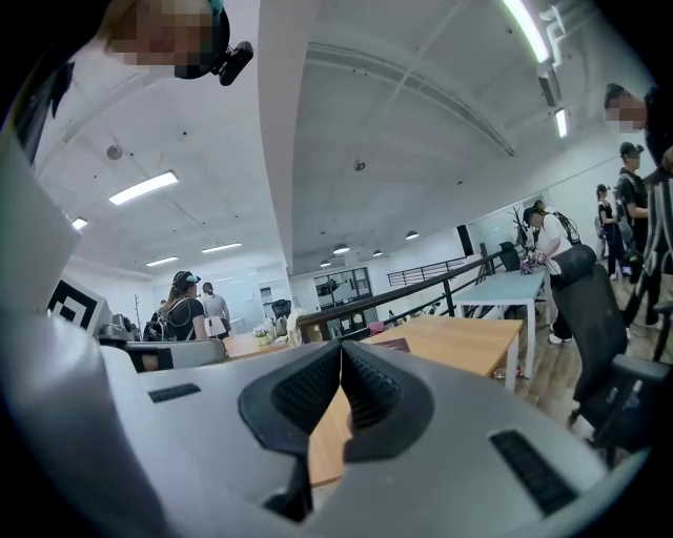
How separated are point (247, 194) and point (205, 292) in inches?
99.37

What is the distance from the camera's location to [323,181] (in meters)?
3.486

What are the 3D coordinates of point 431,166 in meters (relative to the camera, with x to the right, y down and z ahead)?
(2.404, -2.614, 3.483)

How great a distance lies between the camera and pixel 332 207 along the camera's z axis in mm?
4765

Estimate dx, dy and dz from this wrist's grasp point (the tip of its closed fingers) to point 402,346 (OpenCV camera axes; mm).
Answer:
(363, 425, 725)

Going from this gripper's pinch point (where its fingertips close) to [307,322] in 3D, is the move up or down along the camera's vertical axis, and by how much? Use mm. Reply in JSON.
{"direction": "down", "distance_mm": 364}

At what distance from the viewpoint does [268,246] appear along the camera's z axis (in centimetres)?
548.4

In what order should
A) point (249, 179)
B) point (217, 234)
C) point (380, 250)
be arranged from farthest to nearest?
point (380, 250)
point (217, 234)
point (249, 179)

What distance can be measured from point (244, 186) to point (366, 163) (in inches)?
112.51

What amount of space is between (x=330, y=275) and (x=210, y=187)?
241.97 inches

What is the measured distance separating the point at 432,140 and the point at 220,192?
4.949 m

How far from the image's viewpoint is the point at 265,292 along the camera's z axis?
5254 mm

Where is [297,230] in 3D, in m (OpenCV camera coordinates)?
(-1.609, -1.240, 5.580)

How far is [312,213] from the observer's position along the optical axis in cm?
483.5

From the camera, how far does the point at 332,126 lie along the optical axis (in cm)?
212.3

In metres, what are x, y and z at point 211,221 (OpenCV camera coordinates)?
(-3.933, -1.322, 3.941)

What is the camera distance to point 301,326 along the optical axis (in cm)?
108.9

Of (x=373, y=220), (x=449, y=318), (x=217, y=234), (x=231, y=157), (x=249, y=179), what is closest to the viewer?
(x=449, y=318)

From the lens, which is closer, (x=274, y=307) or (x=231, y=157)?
(x=231, y=157)

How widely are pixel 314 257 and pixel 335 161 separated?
521.3cm

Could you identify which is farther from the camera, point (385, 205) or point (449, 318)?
point (385, 205)

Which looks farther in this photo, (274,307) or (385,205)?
(385,205)

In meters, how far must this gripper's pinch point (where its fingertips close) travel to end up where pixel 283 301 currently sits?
4.360

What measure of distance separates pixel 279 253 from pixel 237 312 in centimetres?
253.7

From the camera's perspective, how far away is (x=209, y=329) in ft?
3.882

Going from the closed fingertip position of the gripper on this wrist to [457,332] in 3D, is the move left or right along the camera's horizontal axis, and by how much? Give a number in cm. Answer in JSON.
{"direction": "right", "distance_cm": 69.6}

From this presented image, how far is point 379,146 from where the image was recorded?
273.0 centimetres
